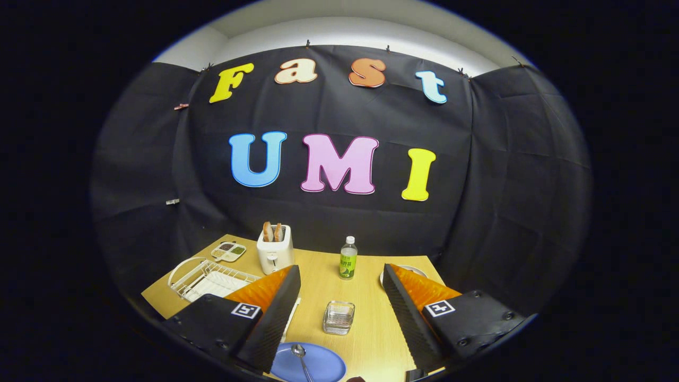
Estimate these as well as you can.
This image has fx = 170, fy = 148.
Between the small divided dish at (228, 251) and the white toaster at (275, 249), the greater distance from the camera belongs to the small divided dish.
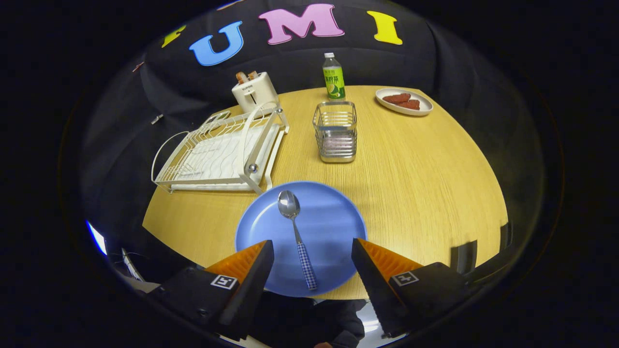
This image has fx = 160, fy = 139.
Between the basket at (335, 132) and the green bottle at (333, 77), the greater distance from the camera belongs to the green bottle.
